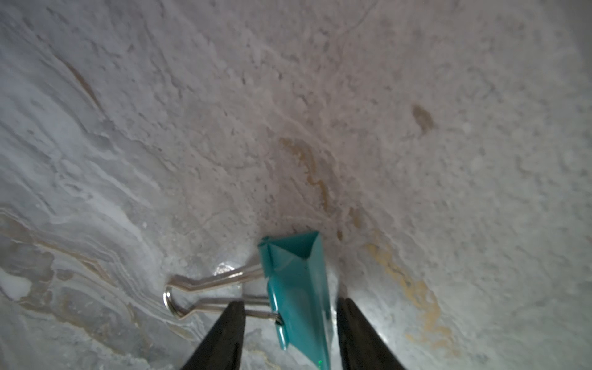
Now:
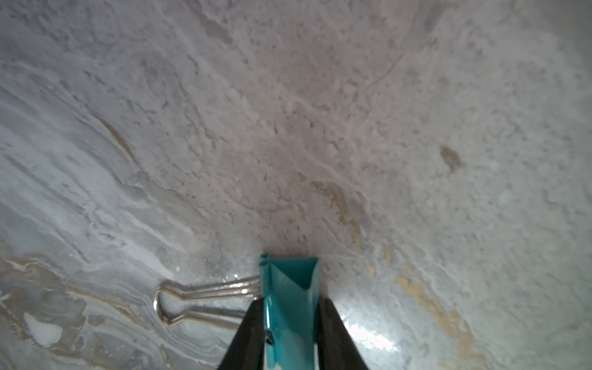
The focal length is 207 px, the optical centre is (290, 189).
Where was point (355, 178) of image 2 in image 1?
[324, 137]
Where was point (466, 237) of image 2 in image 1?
[436, 204]
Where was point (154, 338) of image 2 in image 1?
[122, 295]
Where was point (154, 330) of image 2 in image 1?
[122, 288]
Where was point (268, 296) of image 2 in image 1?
moved
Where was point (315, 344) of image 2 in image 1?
moved
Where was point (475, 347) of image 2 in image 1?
[442, 320]
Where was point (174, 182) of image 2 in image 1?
[140, 133]
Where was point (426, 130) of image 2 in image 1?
[398, 87]
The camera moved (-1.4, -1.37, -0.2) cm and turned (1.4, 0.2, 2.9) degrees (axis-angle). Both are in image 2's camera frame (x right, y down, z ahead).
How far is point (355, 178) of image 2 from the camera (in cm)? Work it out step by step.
In image 1: (324, 137)
Lens distortion: small
Corrected for the turn = (324, 137) rotated by (-1.4, -0.2, -2.9) degrees = (321, 141)
Shift in y = 141 − 178 = -37 px
Pixels from centre = 141 − 189 = -48 px
Depth = (focal length × move down − pixels from centre × move ahead) / shift = (207 × (-1.37) − (-48) × (-0.2)) / (-37) = (-283.59 − 9.6) / (-37) = -293.19 / (-37) = 7.9 cm
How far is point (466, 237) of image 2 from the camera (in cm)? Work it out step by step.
In image 1: (436, 204)
Lens distortion: small
Corrected for the turn = (436, 204) rotated by (-1.4, -0.2, -2.9) degrees = (436, 202)
Shift in y = 202 − 237 = -35 px
Pixels from centre = 202 − 189 = 13 px
Depth = (focal length × move down − pixels from centre × move ahead) / shift = (207 × (-1.37) − 13 × (-0.2)) / (-35) = (-283.59 − (-2.6)) / (-35) = -280.99 / (-35) = 8.0 cm
